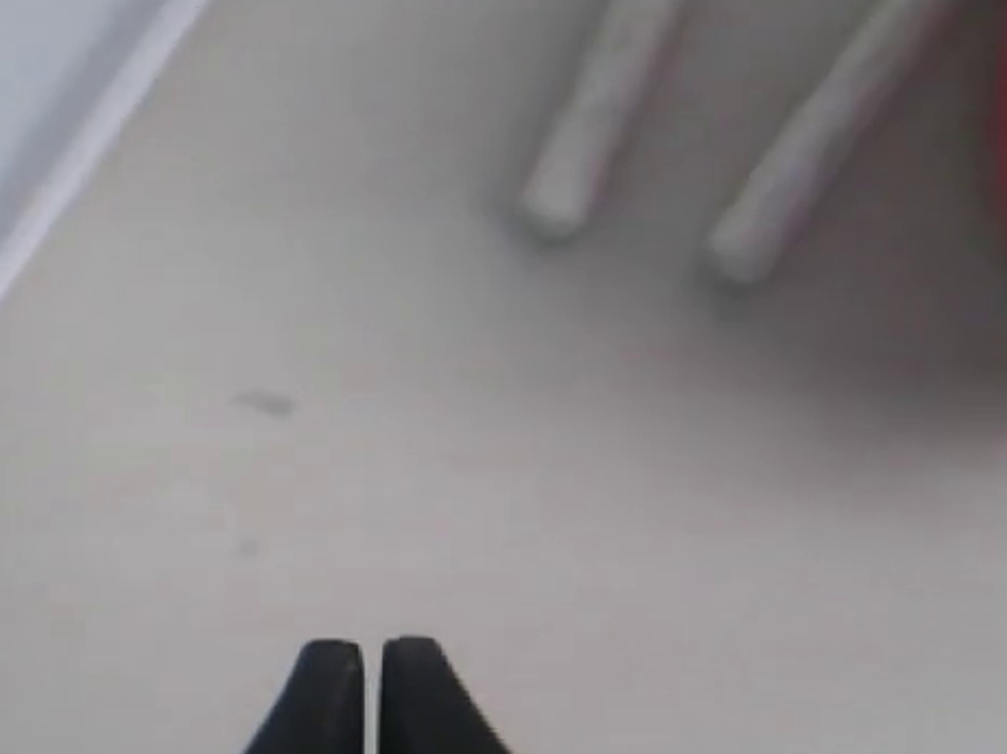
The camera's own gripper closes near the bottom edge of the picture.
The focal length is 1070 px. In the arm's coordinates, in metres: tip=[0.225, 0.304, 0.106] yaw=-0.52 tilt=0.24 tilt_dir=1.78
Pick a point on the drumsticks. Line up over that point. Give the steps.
Drumsticks: at (617, 71)
Spot straight below the gripper: (450, 480)
Gap right in the picture ≈ 0.031 m
Gap up in the picture ≈ 0.087 m
Picture right, in the arm's axes = (cos(yaw), sin(yaw)) = (cos(-0.52), sin(-0.52)) = (0.868, -0.497)
Picture up, in the arm's axes = (-sin(yaw), cos(yaw)) = (0.497, 0.868)
Move = gap right × picture right + gap up × picture up = 0.031 × (0.868, -0.497) + 0.087 × (0.497, 0.868) = (0.070, 0.060) m
Goal = tip + move = (0.225, 0.304) + (0.070, 0.060) = (0.295, 0.364) m
Length of the move = √(0.070² + 0.060²) = 0.092 m
Lined up before the move (within 0.02 m)? 0.092 ≥ 0.02, so no
